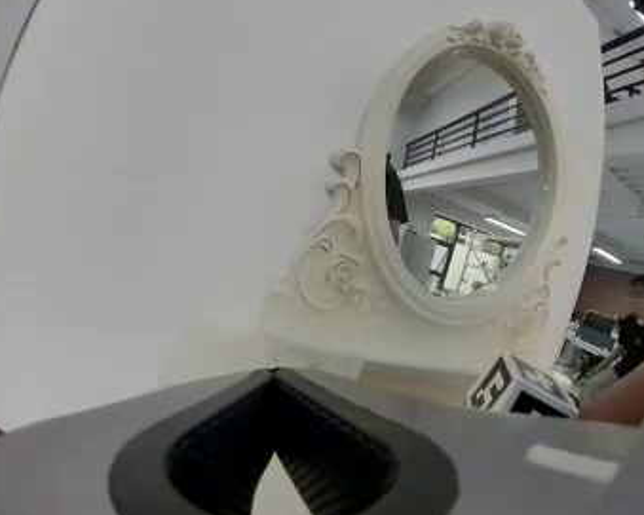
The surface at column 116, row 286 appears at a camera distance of 52.3 centimetres.
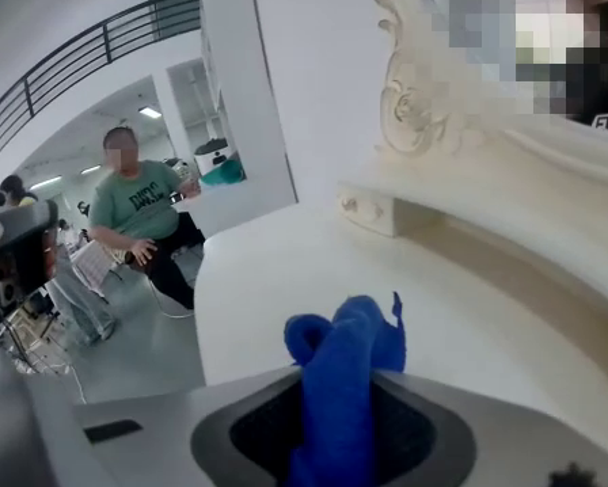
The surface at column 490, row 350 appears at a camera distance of 12.0 centimetres.
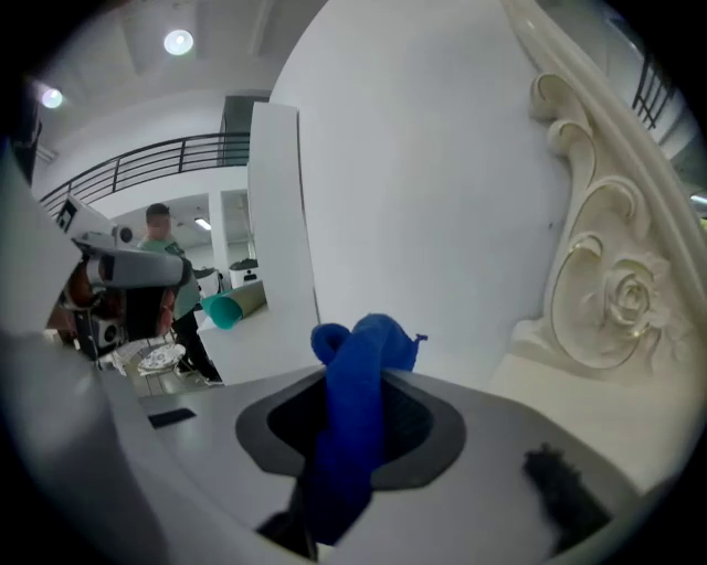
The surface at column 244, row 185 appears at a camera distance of 227.2 centimetres.
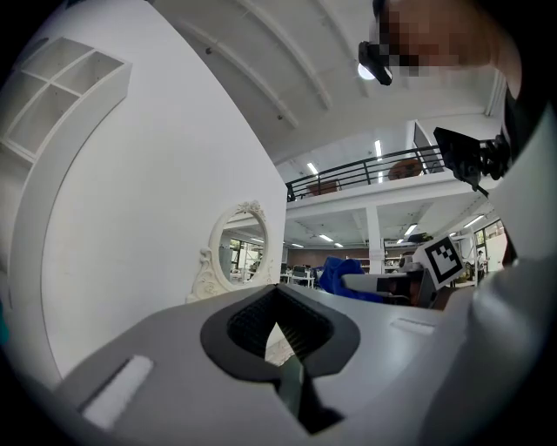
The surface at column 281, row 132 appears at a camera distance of 429.8 centimetres.
